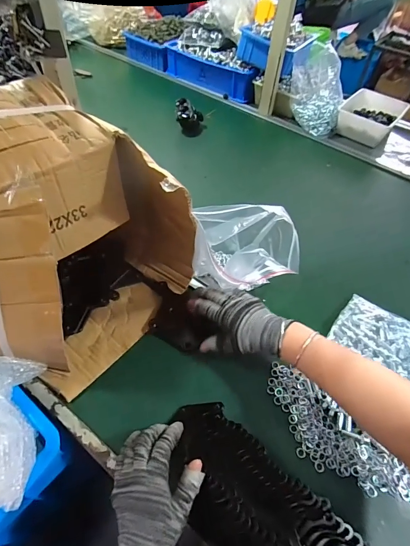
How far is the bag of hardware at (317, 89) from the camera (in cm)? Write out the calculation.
Edge pixels: (317, 41), (316, 137)
Physical size ≈ 28.1 cm
Size in the image = √((317 - 316)² + (137 - 41)²) = 96 px
Focal length ≈ 330 px
Depth = focal length · physical size / size in the image = 330 · 28.1 / 96 = 96.6 cm
